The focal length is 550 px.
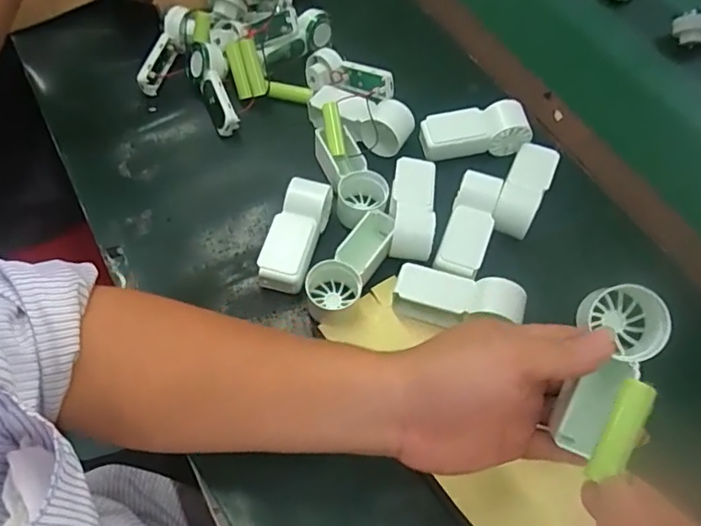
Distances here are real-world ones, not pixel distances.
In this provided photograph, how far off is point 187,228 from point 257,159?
87 mm

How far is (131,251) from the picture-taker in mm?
438

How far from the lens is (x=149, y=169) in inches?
18.56

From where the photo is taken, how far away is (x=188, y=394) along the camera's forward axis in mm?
294

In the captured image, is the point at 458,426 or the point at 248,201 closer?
the point at 458,426

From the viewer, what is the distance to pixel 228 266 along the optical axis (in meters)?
0.42

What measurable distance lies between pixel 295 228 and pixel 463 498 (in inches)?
8.68

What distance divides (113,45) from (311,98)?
214mm

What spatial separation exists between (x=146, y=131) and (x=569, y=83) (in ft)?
1.38

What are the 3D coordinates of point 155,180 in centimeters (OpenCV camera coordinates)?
(-16.7, -7.0, 46.9)

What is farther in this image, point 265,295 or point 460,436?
point 265,295

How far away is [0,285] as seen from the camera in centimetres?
29.8

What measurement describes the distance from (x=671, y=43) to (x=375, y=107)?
383 mm

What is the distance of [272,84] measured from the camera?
506mm

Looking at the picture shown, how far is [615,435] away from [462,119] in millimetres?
314

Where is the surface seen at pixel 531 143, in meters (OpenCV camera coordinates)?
(0.158, -0.104, 0.477)

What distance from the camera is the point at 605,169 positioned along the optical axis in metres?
0.49

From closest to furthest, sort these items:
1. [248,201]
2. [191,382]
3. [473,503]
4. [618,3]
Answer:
[191,382], [473,503], [248,201], [618,3]

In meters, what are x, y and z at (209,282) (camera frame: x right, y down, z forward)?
(-0.109, 0.015, 0.423)

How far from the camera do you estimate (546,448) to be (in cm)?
31.1

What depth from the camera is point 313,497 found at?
36.1 cm

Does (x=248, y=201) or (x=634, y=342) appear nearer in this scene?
(x=634, y=342)

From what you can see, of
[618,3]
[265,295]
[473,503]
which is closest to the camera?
[473,503]
